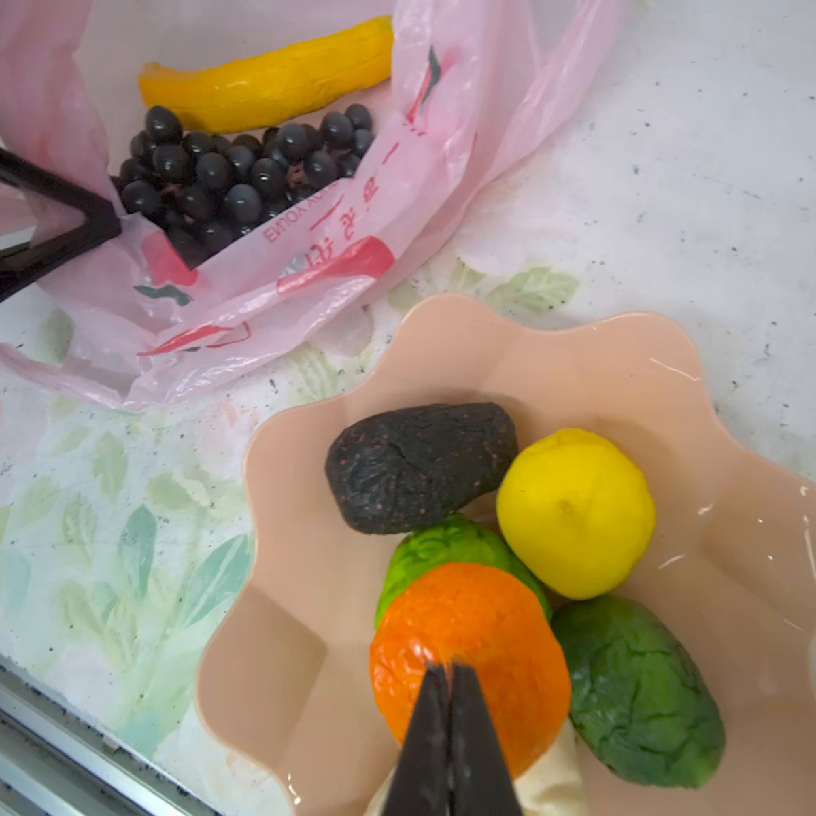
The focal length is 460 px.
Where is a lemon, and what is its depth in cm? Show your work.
Position in the image: (577, 511)
Edge pixels: (525, 563), (629, 459)
Size in pixels = √((629 − 525)² + (563 − 459)²) = 147 px
Real size ≈ 5.6 cm
Depth = focal length × real size / size in pixels = 460 × 5.6 / 147 = 17.5 cm
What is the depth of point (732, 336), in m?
0.25
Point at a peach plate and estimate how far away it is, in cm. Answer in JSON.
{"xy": [744, 568], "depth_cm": 19.3}
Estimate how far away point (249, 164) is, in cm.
26.2
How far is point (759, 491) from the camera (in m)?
0.19
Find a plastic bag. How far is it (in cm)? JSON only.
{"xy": [173, 327], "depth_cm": 23.1}
